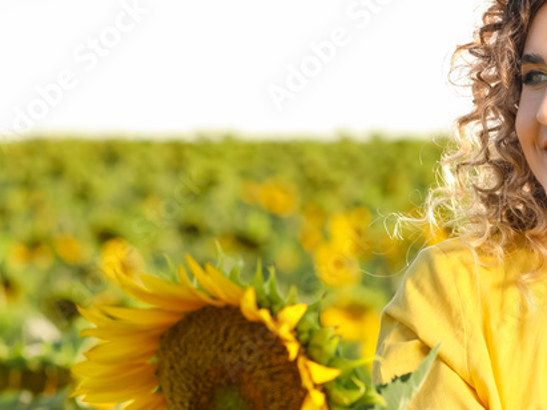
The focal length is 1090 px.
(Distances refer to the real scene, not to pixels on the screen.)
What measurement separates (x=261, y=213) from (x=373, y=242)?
3903 mm

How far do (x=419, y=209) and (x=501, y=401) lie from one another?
842 mm

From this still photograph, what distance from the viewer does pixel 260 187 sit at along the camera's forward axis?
1306 centimetres

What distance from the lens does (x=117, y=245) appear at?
6251 mm

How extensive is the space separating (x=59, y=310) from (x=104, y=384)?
10.2ft

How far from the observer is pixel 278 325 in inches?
38.3

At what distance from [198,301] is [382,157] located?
20482mm

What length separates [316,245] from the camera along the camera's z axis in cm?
796

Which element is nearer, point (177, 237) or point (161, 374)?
point (161, 374)

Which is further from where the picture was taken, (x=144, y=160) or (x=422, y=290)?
(x=144, y=160)

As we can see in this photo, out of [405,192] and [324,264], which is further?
[405,192]

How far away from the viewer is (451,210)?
210cm

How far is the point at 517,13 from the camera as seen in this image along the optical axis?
5.94 feet

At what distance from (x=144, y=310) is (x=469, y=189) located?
1011 millimetres

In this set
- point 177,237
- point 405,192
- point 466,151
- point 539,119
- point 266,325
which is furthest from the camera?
point 405,192

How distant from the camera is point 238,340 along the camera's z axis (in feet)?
3.42

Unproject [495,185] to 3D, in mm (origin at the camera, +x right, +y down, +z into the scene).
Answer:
(395, -36, 1919)

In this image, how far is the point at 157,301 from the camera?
1090 millimetres

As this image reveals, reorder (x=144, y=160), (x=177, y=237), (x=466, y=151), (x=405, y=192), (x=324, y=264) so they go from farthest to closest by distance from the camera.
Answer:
1. (x=144, y=160)
2. (x=405, y=192)
3. (x=177, y=237)
4. (x=324, y=264)
5. (x=466, y=151)

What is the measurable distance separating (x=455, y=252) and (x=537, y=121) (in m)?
0.26

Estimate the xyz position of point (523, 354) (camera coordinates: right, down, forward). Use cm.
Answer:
(39, 23, 166)

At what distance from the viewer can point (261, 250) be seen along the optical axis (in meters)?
6.88

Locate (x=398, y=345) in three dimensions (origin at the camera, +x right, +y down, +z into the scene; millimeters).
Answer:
(196, 220, 1696)
